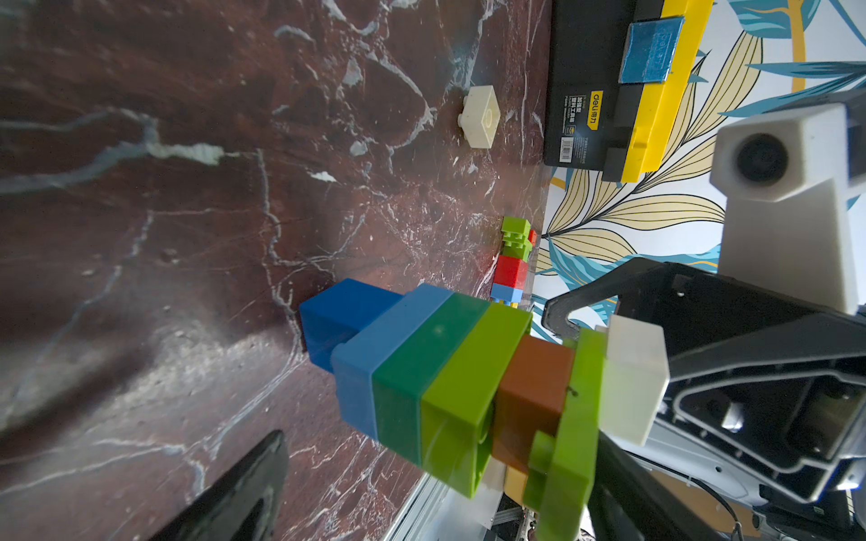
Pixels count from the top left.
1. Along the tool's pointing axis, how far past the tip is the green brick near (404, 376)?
1.2 centimeters
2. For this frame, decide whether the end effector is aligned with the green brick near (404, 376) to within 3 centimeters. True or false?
true
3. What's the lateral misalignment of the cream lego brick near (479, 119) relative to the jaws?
right by 3.7 centimeters
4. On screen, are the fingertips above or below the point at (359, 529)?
above
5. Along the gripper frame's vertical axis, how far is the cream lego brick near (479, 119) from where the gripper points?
up by 7.9 centimeters
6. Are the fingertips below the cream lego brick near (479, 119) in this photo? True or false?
true
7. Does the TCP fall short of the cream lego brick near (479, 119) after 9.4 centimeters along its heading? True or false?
true
